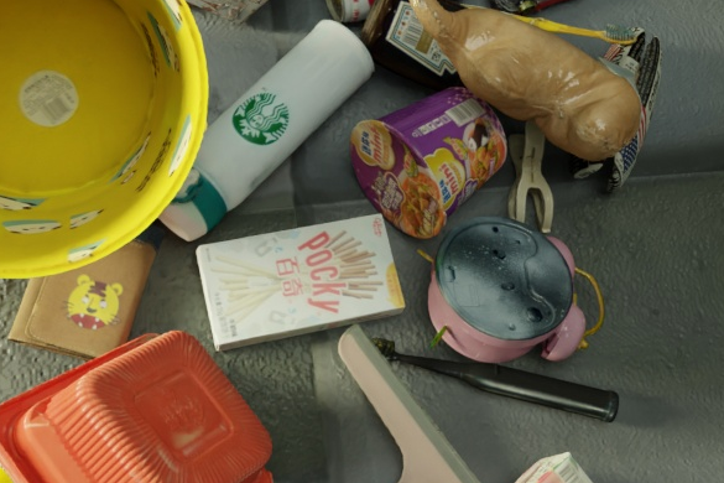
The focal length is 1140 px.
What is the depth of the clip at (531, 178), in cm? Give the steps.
Edges: (530, 122), (524, 222)
Actual size across the line of sight ~ 8.8 cm
Size in the image = sqrt((530 - 524)**2 + (222 - 122)**2) = 100 px
Distance = focal length * actual size / size in the image = 1140 * 8.8 / 100 = 100.3 cm
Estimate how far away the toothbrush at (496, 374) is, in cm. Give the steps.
Edges: (379, 351), (618, 409)
Actual size across the line of sight ~ 20.2 cm
Size in the image = sqrt((618 - 379)**2 + (409 - 351)**2) = 246 px
Distance = focal length * actual size / size in the image = 1140 * 20.2 / 246 = 93.6 cm
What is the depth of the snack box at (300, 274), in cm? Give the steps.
Edges: (204, 301), (395, 263)
Actual size across the line of sight ~ 15.9 cm
Size in the image = sqrt((395 - 204)**2 + (301 - 263)**2) = 195 px
Distance = focal length * actual size / size in the image = 1140 * 15.9 / 195 = 93.0 cm
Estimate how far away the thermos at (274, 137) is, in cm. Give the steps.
Edges: (163, 224), (356, 36)
Actual size across the line of sight ~ 22.5 cm
Size in the image = sqrt((356 - 163)**2 + (224 - 36)**2) = 269 px
Distance = focal length * actual size / size in the image = 1140 * 22.5 / 269 = 95.4 cm
